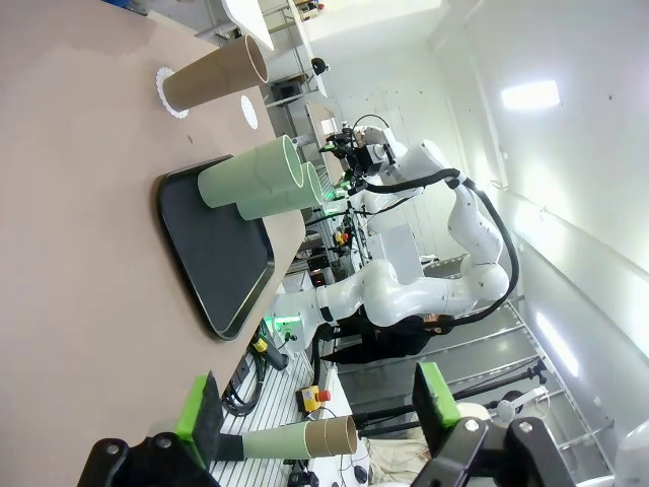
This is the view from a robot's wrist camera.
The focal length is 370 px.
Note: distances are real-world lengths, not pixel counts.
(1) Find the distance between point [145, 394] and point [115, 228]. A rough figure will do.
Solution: 0.2 m
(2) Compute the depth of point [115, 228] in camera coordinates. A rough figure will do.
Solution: 0.4 m
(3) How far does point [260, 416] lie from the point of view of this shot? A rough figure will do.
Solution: 0.8 m
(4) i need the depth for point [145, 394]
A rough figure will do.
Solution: 0.3 m
